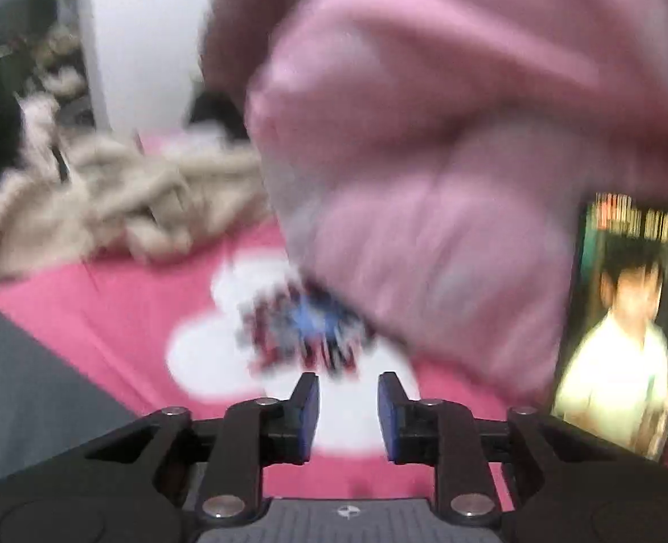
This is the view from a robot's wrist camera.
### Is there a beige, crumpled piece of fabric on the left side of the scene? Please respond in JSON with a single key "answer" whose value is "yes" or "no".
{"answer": "yes"}

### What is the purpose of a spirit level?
A spirit level is used to check whether a surface is perfectly horizontal or vertical.

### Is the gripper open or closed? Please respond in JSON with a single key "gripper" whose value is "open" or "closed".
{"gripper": "open"}

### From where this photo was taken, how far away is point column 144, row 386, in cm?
~25.8 centimeters

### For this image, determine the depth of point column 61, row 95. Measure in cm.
~158.9 centimeters

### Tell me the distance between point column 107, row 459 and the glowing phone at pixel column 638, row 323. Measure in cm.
~21.4 centimeters

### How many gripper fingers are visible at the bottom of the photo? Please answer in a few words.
Two fingers

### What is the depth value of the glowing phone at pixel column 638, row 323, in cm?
~16.7 centimeters

